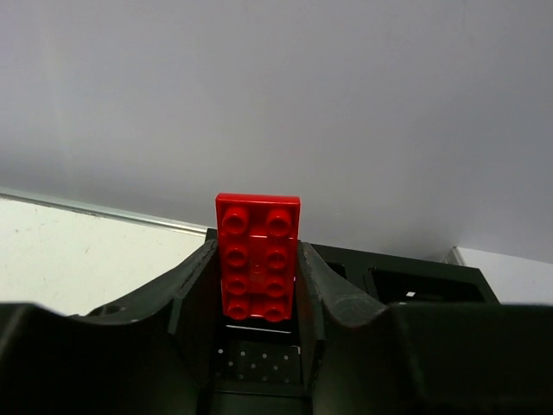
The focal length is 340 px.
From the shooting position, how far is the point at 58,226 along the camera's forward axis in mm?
350

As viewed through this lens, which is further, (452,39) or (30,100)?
(30,100)

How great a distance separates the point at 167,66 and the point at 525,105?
0.354m

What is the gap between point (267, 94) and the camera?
0.339m

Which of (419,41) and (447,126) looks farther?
(447,126)

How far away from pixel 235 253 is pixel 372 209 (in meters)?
0.319

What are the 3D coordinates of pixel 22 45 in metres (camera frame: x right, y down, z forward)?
(-0.238, -0.158, 0.322)

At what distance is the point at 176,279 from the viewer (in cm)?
9.8

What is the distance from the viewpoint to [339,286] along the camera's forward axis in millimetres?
92

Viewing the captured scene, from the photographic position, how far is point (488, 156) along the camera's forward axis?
36.8 cm

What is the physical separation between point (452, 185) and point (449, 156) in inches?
1.58

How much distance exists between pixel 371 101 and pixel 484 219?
22.3 cm

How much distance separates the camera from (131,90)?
343mm

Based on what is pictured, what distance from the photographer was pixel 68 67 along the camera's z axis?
1.089ft

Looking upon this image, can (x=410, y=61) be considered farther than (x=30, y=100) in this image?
No

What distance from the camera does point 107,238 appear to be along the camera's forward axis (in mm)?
352

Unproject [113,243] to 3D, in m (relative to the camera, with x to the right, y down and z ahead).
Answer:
(-0.162, 0.034, 0.349)

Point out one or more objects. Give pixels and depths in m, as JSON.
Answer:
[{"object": "red brick", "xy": [257, 257], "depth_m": 0.134}]
